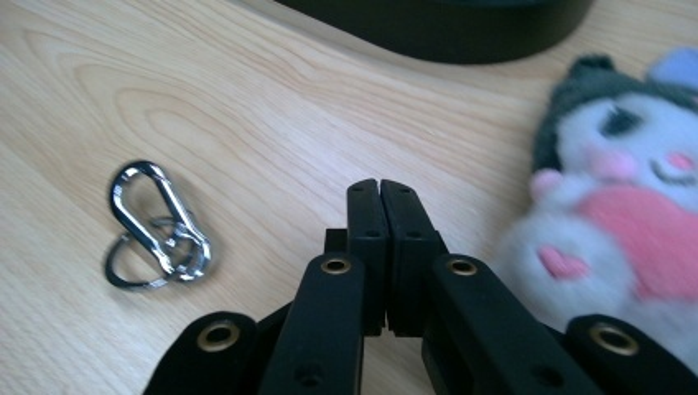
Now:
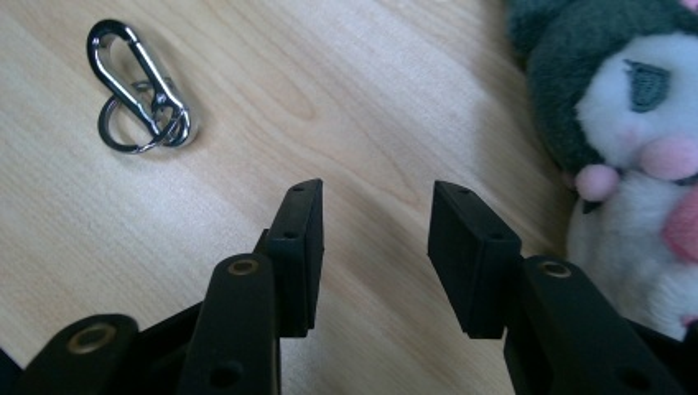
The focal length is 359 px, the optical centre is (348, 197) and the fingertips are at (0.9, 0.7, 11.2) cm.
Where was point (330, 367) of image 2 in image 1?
out of view
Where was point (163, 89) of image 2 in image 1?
[184, 221]
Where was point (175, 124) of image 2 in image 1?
[190, 258]
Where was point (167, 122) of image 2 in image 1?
[181, 257]
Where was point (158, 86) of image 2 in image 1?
[179, 219]
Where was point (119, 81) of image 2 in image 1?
[136, 217]
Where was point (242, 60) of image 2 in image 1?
[261, 193]
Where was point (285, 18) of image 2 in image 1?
[303, 156]
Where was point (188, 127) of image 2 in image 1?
[206, 260]
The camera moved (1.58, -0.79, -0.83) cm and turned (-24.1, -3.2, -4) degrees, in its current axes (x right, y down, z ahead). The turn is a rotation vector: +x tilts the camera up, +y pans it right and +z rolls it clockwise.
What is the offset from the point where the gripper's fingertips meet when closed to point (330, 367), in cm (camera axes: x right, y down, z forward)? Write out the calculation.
In image 1: out of view, so can't triangulate
Depth by eye ≈ 12.1 cm
Right of the camera = (x - centre x) · depth / focal length = (330 - 348) · 12.1 / 359 = -0.6 cm
Down from the camera = (y - centre y) · depth / focal length = (367 - 197) · 12.1 / 359 = 5.7 cm
From the fingertips = (right, down, depth) - fingertips = (-0.6, 5.7, 12.1) - (0.9, 0.7, 11.2) = (-1.5, 5.0, 0.9) cm
Between the fingers? no
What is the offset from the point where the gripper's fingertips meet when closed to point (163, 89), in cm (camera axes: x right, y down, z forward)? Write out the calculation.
In image 1: (184, 221)
Lens distortion: small
With the camera's turn undone = (184, 221) rotated by (24.1, 3.2, 4) degrees = (202, 54)
Shift in x = 202 - 163 = 39 px
Pixels from centre = 202 - 348 = -146 px
Depth = (focal length · move right - pixels from centre · move ahead) / shift = (359 · 1.58 - (-146) · (-0.83)) / 39 = (567.22 - 121.18) / 39 = 446.04 / 39 = 11.4 cm
Right of the camera = (x - centre x) · depth / focal length = (163 - 348) · 11.4 / 359 = -5.9 cm
Down from the camera = (y - centre y) · depth / focal length = (89 - 197) · 11.4 / 359 = -3.4 cm
From the fingertips = (right, down, depth) - fingertips = (-5.9, -3.4, 11.4) - (0.9, 0.7, 11.2) = (-6.8, -4.1, 0.2) cm
Between the fingers? no
